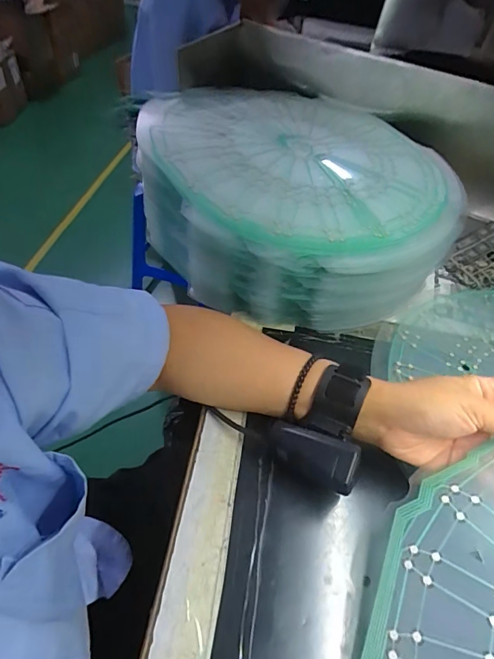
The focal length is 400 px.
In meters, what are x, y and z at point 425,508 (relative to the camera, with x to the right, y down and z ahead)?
(0.126, 0.127, 0.281)

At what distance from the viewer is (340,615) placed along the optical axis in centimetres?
26.8

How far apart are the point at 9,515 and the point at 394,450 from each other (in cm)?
26.0

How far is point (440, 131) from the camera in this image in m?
0.55

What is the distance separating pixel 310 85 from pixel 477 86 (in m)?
0.22

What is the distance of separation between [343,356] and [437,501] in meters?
0.17

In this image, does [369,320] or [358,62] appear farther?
[358,62]

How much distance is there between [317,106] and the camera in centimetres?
55.9

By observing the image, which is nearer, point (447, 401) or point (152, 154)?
point (447, 401)

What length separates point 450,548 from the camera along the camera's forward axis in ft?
0.86

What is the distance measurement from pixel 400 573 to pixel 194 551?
142mm

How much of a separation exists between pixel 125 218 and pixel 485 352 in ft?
4.42

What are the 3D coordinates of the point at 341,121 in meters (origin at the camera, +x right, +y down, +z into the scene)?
(0.129, -0.284, 0.544)

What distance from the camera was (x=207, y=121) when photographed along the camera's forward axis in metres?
0.48

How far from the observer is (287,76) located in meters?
0.58

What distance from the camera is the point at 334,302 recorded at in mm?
402

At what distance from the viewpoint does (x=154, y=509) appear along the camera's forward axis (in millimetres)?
566

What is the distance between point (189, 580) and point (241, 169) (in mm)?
370

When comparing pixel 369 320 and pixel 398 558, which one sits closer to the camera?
pixel 398 558

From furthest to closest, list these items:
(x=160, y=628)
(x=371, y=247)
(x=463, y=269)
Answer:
(x=463, y=269)
(x=371, y=247)
(x=160, y=628)

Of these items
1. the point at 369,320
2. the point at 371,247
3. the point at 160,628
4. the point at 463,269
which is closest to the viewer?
the point at 160,628

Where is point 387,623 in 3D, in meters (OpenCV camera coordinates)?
(0.089, 0.186, 0.251)

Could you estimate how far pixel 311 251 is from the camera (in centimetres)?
36.9
